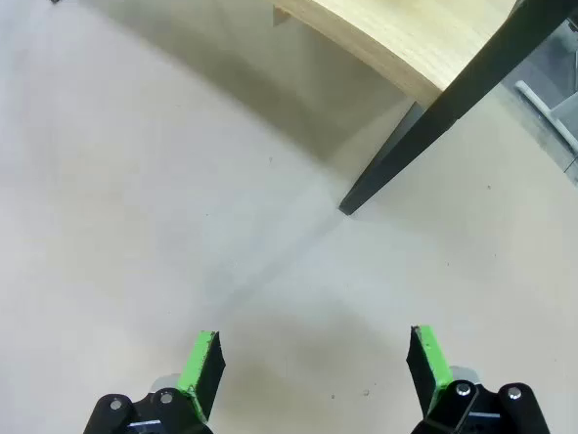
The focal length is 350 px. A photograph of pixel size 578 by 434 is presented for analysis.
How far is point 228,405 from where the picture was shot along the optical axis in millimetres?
233

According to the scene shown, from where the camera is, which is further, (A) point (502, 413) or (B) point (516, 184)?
(B) point (516, 184)

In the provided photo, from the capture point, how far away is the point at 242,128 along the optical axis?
27.6cm

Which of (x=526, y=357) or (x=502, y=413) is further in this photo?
(x=526, y=357)

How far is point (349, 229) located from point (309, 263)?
4.1cm

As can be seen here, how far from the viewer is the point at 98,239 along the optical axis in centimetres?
24.7

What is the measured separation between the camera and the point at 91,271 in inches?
9.52

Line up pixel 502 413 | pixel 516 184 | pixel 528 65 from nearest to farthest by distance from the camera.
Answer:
pixel 502 413 < pixel 516 184 < pixel 528 65

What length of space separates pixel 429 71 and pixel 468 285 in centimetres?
21.6

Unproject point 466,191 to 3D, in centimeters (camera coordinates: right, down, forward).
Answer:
(15.6, -2.4, 28.5)

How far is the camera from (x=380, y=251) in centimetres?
26.6

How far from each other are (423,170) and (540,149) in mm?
160

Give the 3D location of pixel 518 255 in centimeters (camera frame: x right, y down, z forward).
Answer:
(21.4, 3.4, 27.9)

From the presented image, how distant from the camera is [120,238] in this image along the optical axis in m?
0.249

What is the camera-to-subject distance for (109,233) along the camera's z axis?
0.249 m

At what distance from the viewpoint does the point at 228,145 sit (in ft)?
0.892

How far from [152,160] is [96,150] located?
0.054 m

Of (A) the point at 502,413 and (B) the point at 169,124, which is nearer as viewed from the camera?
(A) the point at 502,413

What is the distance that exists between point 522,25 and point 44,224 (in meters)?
0.322

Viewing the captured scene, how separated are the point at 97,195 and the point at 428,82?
24.8 cm

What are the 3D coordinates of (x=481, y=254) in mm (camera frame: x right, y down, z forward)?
(168, 32, 275)

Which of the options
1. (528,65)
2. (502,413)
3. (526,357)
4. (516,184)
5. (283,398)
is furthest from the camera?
(528,65)

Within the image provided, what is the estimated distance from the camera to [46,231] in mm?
243
